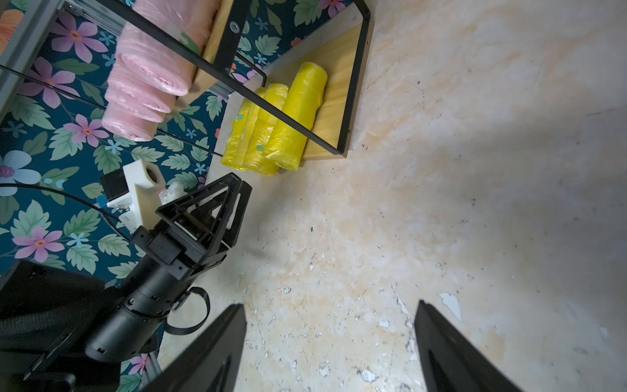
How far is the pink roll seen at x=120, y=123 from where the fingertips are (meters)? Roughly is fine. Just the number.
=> 0.33
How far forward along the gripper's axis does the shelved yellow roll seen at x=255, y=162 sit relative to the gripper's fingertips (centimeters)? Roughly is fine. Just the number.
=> 26
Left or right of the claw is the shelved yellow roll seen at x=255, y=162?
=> left
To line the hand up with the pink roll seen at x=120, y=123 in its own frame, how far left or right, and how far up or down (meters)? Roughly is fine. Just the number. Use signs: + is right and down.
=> (-0.25, -0.04)
